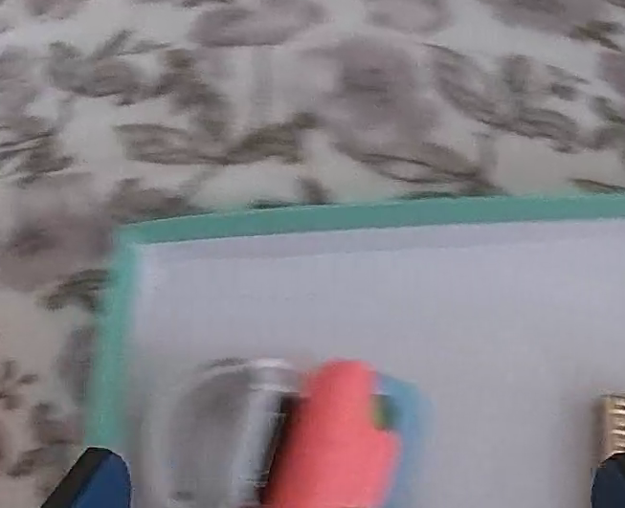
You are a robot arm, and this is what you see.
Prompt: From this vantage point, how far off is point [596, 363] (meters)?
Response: 0.204 meters

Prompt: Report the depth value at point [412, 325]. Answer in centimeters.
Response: 21.9 centimeters

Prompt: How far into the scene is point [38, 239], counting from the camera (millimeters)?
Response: 255 millimeters

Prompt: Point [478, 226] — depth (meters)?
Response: 0.220 meters

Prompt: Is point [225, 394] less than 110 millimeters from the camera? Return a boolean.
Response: False

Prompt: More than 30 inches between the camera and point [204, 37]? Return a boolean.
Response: False

